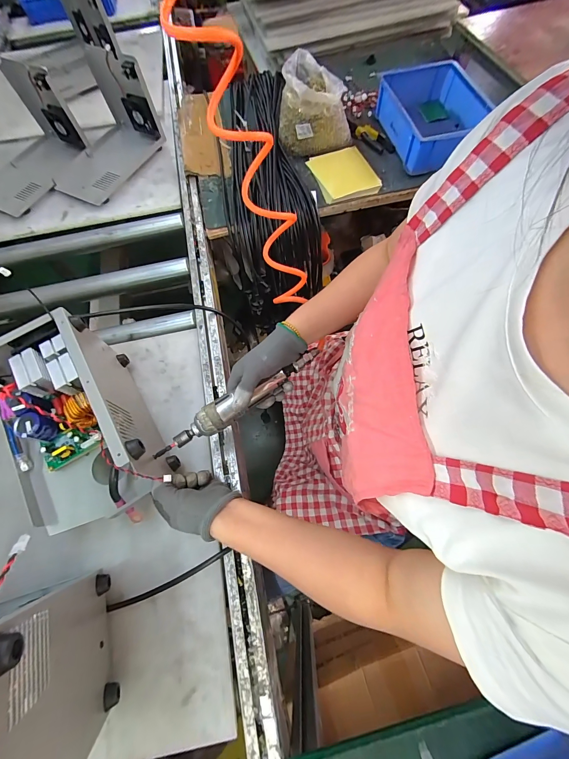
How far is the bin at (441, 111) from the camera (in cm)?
76.0
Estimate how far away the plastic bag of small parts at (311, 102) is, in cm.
74.6
